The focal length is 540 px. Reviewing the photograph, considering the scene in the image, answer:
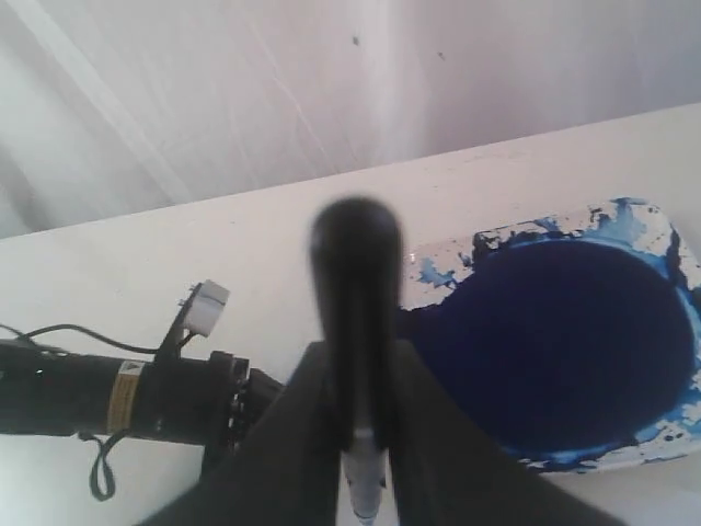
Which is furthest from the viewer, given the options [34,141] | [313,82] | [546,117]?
[34,141]

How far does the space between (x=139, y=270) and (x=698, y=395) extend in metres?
0.71

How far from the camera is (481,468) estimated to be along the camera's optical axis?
7.0 centimetres

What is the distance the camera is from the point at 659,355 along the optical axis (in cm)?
37.3

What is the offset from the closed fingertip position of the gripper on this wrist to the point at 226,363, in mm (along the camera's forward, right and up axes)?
(301, -97, -63)

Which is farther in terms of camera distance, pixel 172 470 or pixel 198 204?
pixel 198 204

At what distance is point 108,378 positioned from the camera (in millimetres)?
395

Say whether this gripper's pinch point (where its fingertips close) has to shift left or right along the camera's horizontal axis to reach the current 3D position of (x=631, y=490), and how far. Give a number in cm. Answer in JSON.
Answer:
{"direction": "right", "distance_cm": 16.6}

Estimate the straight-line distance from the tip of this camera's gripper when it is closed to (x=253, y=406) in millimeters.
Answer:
316

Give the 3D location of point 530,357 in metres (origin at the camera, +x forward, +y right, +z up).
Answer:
(0.414, 0.138, -0.090)

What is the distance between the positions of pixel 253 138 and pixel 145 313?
344mm

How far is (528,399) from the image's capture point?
0.39 metres

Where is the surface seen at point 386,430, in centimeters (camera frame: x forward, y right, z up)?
(10.0, 0.7, -3.5)

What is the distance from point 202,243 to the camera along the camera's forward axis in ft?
2.60

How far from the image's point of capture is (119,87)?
907 mm

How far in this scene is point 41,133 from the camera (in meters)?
1.05

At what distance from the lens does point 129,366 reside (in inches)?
16.00

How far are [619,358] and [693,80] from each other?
0.42 metres

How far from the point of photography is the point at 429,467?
7.1 centimetres

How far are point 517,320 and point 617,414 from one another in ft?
0.36

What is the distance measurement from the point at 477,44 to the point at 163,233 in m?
0.55

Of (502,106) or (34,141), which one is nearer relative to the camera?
(502,106)

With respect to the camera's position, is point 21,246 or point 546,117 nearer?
point 546,117

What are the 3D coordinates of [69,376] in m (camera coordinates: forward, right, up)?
(0.393, -0.202, -0.099)

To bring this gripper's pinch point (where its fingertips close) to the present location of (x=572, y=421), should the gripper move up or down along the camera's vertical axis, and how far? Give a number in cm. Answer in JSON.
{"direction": "down", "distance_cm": 8.7}

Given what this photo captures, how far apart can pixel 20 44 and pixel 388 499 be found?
36.68 inches

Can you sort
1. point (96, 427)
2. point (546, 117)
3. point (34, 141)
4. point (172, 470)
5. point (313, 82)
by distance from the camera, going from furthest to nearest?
point (34, 141) → point (313, 82) → point (546, 117) → point (172, 470) → point (96, 427)
